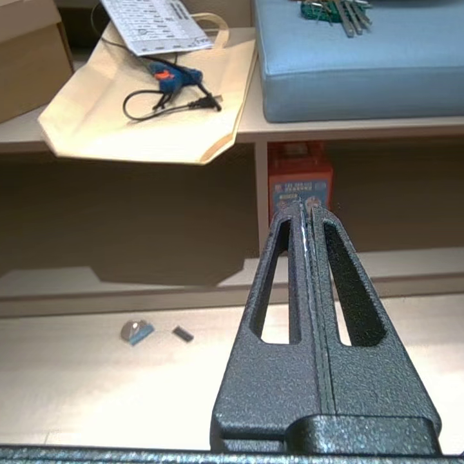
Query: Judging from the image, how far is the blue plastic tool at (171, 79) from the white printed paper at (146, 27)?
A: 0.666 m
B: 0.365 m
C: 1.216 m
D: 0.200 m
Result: D
